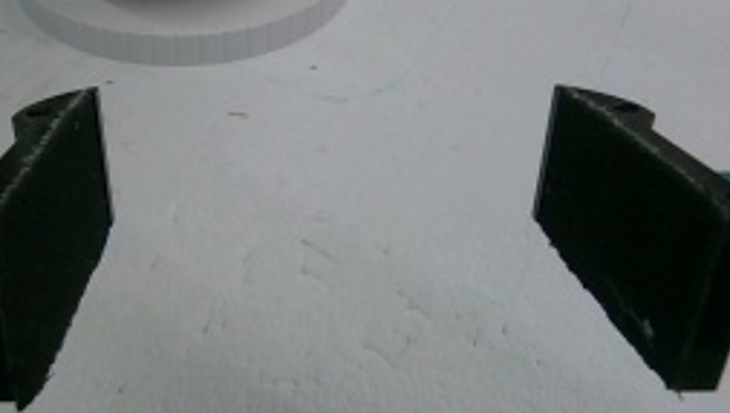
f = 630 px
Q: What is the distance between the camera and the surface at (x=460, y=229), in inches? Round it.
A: About 8 inches.
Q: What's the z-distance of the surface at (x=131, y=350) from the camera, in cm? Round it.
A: About 17 centimeters.
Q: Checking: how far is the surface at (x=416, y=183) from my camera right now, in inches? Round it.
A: About 9 inches.
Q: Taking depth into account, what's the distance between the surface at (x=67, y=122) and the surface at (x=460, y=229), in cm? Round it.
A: About 15 centimeters.
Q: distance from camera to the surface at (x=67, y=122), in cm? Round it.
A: About 9 centimeters.
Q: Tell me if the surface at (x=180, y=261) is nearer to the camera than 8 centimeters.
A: No.
